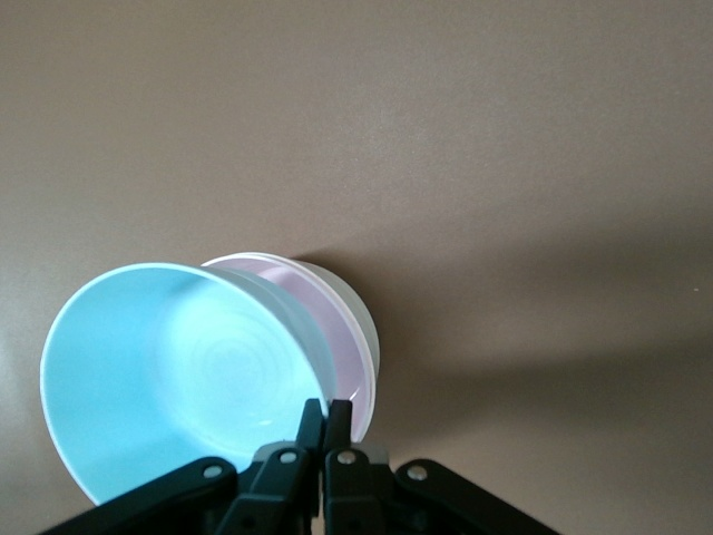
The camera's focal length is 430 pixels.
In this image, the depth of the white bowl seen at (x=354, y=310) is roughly 8.8 in.
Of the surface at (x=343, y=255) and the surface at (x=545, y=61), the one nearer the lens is the surface at (x=545, y=61).
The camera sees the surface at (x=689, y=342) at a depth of 7.5 in.
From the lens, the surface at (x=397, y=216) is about 8.9 in away.
